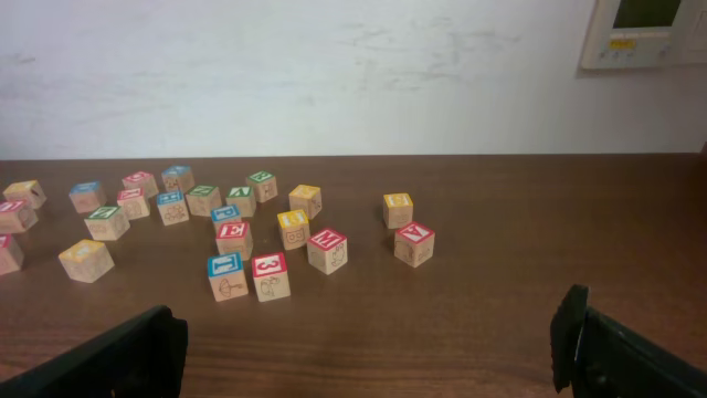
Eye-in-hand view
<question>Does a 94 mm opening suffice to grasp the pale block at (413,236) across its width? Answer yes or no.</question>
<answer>yes</answer>
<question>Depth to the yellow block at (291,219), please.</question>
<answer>Estimated at 399 mm.</answer>
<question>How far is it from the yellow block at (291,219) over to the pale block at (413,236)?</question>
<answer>approx 135 mm</answer>
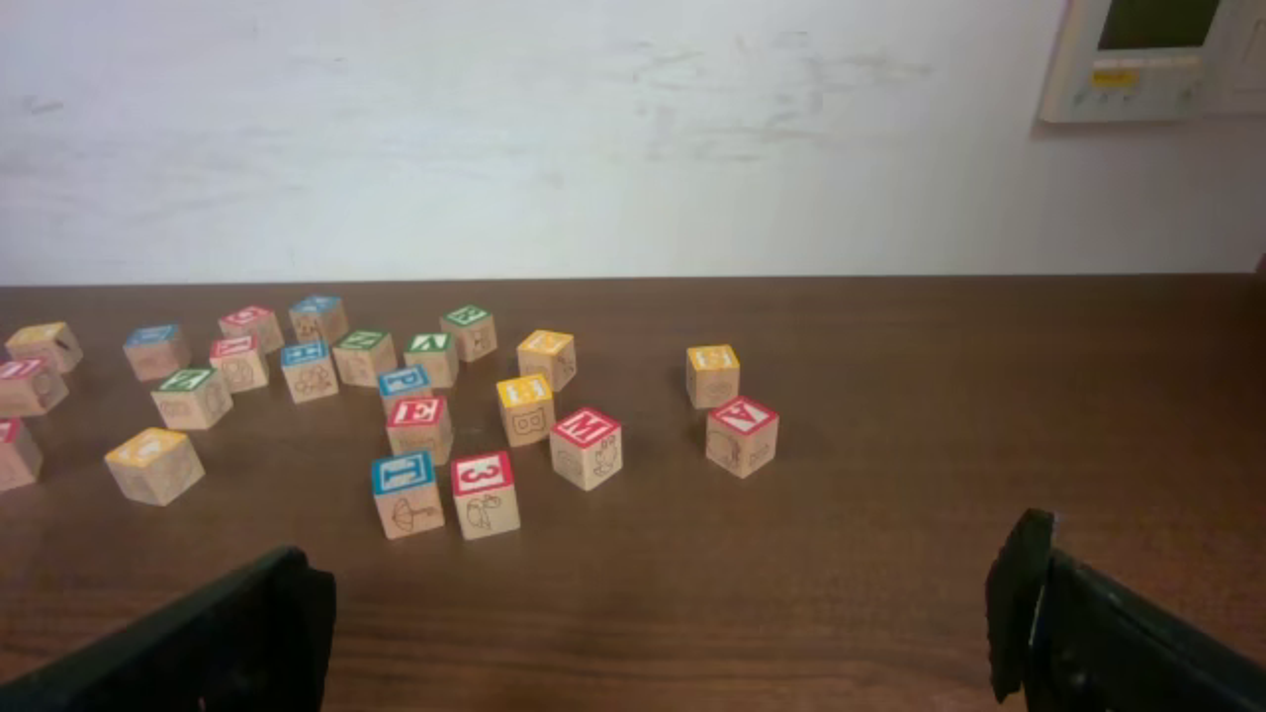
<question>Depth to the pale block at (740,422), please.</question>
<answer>Estimated at 365 mm.</answer>
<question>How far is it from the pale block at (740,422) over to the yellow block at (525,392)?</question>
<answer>approx 133 mm</answer>
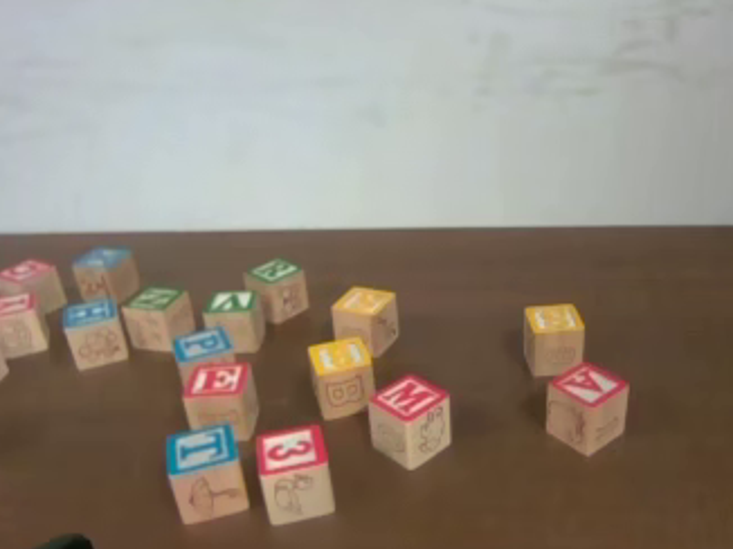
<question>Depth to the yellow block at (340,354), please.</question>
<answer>Estimated at 402 mm.</answer>
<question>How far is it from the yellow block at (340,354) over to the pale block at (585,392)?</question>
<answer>approx 135 mm</answer>
